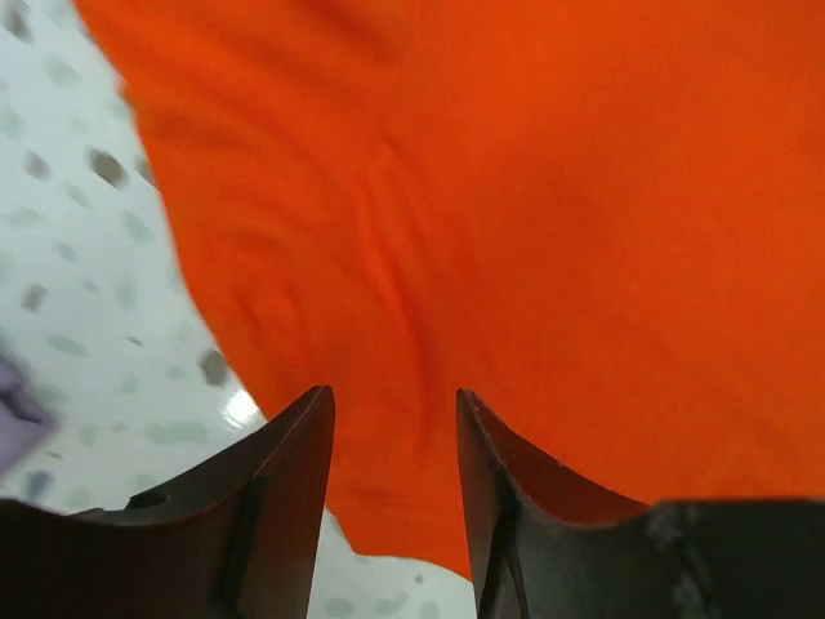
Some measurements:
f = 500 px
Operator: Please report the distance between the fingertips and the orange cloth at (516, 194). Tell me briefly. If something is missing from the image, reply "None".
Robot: From the fingertips, the distance to the orange cloth at (516, 194) comes to 0.146 m.
